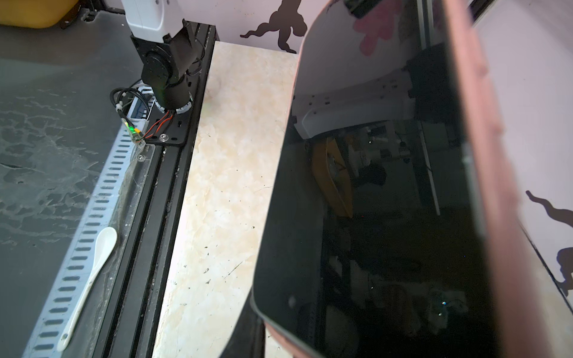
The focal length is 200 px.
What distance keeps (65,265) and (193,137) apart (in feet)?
0.825

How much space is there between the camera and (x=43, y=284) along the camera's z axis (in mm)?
246

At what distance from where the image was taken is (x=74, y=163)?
31.9cm

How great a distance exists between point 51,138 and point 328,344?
0.504 meters

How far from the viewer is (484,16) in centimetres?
57.4

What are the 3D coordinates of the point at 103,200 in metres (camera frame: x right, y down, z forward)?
(-0.287, 0.031, 0.304)

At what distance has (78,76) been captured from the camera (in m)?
0.396

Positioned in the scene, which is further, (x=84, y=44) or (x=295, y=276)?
(x=84, y=44)

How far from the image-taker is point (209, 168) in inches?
14.57

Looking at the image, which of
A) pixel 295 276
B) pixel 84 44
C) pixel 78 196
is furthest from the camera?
pixel 84 44

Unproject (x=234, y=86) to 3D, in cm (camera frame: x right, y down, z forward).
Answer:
(-12.9, -21.1, 48.1)

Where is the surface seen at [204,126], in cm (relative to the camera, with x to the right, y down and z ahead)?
(-17.2, -10.4, 41.2)

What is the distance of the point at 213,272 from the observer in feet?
0.974

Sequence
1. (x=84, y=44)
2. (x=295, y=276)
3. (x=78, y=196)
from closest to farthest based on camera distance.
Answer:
(x=295, y=276) < (x=78, y=196) < (x=84, y=44)

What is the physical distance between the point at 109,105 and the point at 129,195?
0.198 m

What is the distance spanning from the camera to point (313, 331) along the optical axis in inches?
2.53

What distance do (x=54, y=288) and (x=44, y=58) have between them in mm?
453

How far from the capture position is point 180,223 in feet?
1.041

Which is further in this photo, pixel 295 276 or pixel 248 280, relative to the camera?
pixel 248 280

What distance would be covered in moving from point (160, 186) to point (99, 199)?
0.277 feet

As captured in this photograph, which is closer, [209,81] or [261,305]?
[261,305]

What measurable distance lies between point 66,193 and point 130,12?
10.45 inches

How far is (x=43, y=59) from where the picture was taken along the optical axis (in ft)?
1.302
